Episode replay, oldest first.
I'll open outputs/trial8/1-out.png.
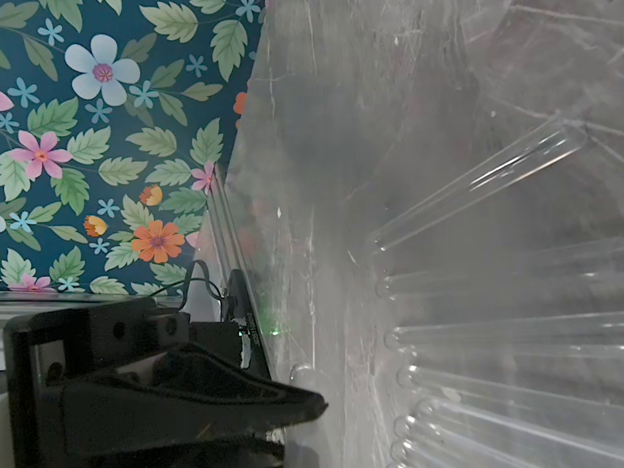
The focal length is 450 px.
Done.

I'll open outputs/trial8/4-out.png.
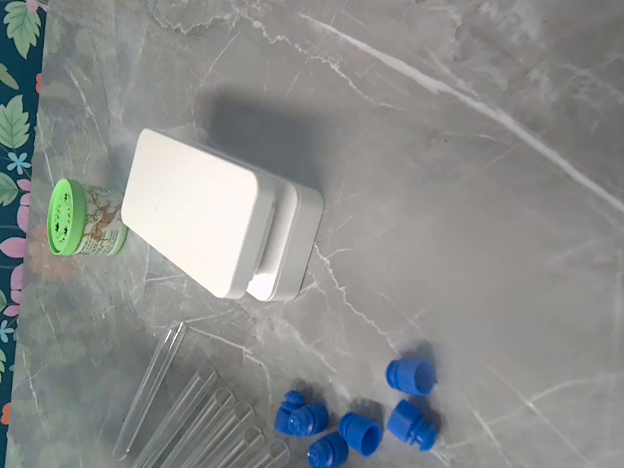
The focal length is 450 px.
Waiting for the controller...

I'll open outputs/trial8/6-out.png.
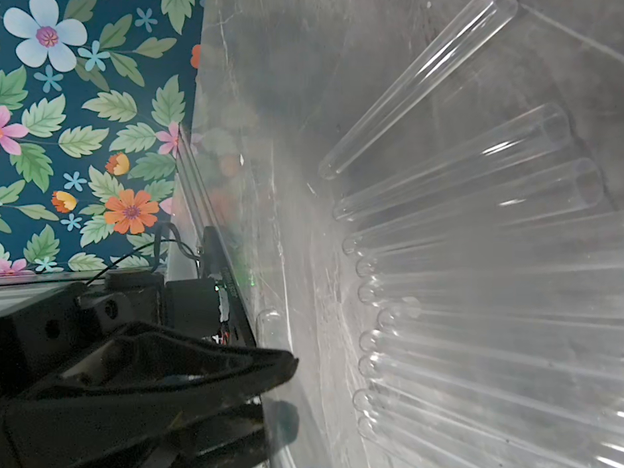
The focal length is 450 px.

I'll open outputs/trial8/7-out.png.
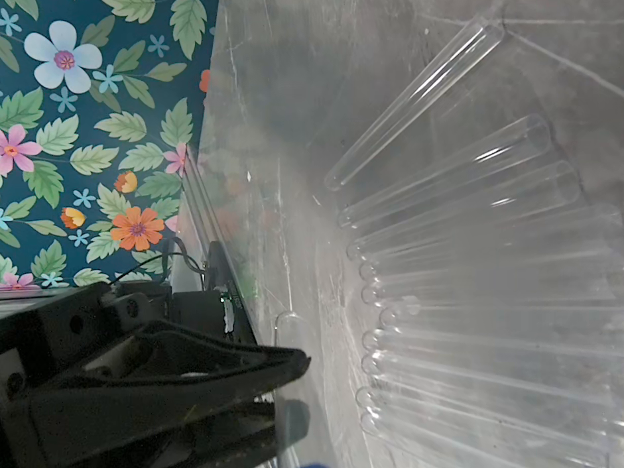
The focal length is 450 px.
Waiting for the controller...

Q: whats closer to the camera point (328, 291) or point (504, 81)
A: Point (504, 81) is closer to the camera.
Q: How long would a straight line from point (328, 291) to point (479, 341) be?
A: That's roughly 13.5 cm.
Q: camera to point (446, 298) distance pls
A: About 22.5 cm.
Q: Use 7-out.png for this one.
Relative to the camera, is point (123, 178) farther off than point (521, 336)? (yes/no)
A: yes
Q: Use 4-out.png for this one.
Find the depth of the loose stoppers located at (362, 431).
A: The loose stoppers located at (362, 431) sits about 21.4 cm away.
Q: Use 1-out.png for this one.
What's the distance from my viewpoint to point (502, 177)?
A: Looks like 21.7 cm.
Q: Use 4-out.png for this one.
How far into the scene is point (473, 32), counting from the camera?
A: I'd say 21.4 cm.
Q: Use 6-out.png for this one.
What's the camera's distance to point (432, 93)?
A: Around 21.4 cm.
